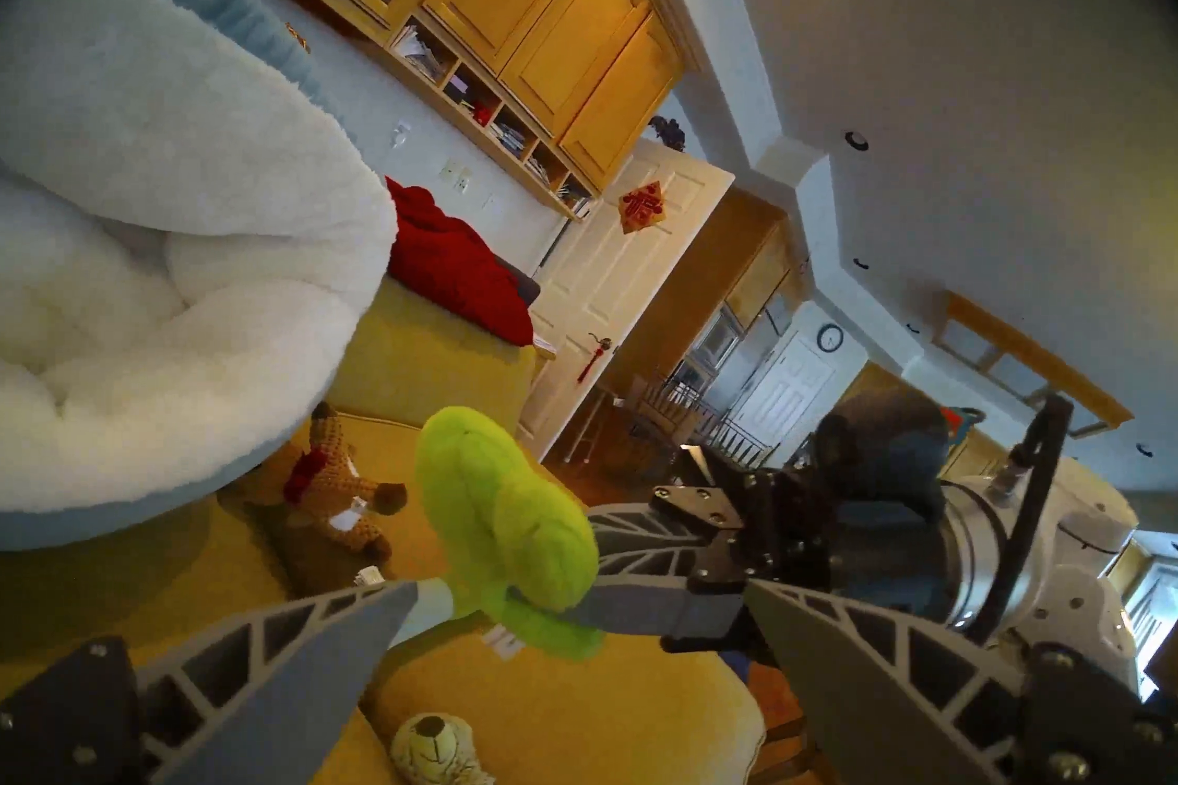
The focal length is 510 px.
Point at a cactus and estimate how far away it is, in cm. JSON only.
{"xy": [505, 523], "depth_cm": 14.1}
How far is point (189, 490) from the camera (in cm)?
28.1
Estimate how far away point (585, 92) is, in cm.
212.2
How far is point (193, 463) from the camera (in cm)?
27.3
